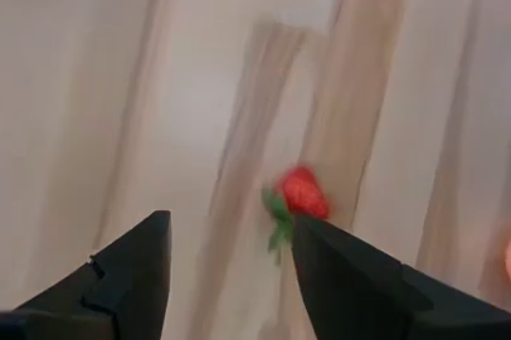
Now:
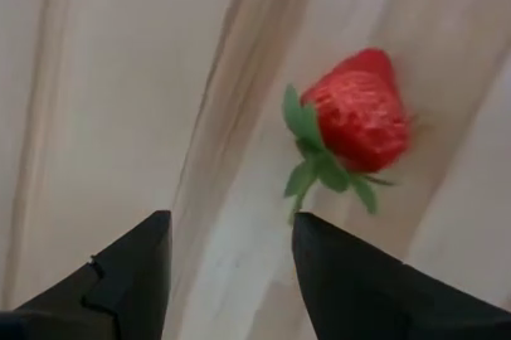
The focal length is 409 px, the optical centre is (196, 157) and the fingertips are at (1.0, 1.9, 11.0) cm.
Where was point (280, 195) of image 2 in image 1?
[265, 252]
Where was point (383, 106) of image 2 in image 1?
[314, 191]
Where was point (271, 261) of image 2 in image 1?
[263, 306]
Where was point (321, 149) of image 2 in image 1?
[287, 216]
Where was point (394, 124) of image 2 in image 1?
[321, 200]
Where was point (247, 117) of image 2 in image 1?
[237, 215]
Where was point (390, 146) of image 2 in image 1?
[322, 211]
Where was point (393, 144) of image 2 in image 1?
[323, 209]
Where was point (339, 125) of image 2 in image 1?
[295, 202]
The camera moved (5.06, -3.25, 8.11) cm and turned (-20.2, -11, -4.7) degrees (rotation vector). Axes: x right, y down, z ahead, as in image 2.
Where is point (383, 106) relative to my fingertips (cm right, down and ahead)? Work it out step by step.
Same point in image 1: (314, 191)
Lens distortion: small
With the camera's turn undone = (314, 191) rotated by (20.2, 11, 4.7) degrees = (414, 55)
Disparity in y = 55 - 106 = -51 px
Pixels from centre = 55 - 157 = -102 px
Depth = (focal length * move down - pixels from centre * move ahead) / disparity = (409 * (-3.25) - (-102) * 8.11) / (-51) = (-1329.25 - (-827.22)) / (-51) = -502.03 / (-51) = 9.8 cm
Right of the camera = (x - centre x) * depth / focal length = (383 - 196) * 9.8 / 409 = 4.5 cm
Down from the camera = (y - centre y) * depth / focal length = (106 - 157) * 9.8 / 409 = -1.2 cm
From the fingertips = (right, down, depth) - fingertips = (4.5, -1.2, 9.8) - (1.0, 1.9, 11.0) = (3.5, -3.1, -1.2) cm
Between the fingers? no
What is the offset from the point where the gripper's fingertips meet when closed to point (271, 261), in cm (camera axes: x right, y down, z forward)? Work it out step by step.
Same point in image 1: (263, 306)
Lens distortion: small
With the camera's turn undone = (263, 306) rotated by (20.2, 11, 4.7) degrees = (334, 167)
Disparity in y = 167 - 261 = -94 px
Pixels from centre = 167 - 157 = 10 px
Depth = (focal length * move down - pixels from centre * move ahead) / disparity = (409 * (-3.25) - 10 * 8.11) / (-94) = (-1329.25 - 81.1) / (-94) = -1410.35 / (-94) = 15.0 cm
Right of the camera = (x - centre x) * depth / focal length = (271 - 196) * 15.0 / 409 = 2.8 cm
Down from the camera = (y - centre y) * depth / focal length = (261 - 157) * 15.0 / 409 = 3.8 cm
From the fingertips = (right, down, depth) - fingertips = (2.8, 3.8, 15.0) - (1.0, 1.9, 11.0) = (1.8, 1.9, 4.0) cm
Between the fingers? no
